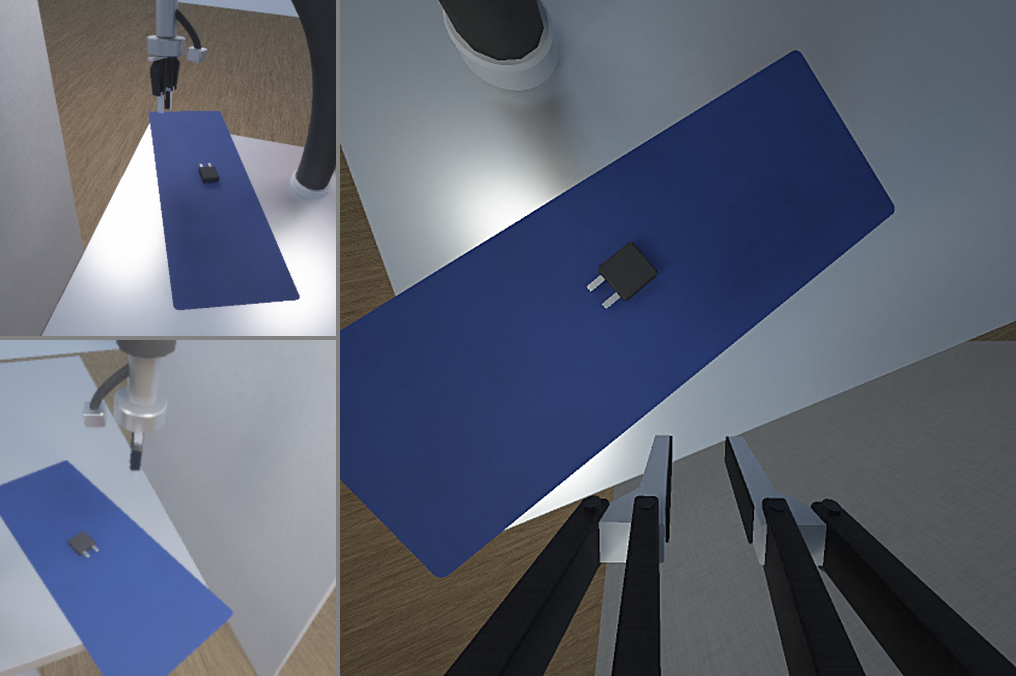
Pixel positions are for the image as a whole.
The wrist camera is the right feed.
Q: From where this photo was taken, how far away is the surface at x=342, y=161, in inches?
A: 34.9 in
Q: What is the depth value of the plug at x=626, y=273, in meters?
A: 0.254 m
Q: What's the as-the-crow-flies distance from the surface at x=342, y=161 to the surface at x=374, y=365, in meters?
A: 1.247 m
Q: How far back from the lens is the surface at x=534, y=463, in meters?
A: 0.254 m
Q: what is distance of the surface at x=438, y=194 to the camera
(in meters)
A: 0.242 m
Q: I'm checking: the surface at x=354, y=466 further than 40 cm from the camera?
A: no
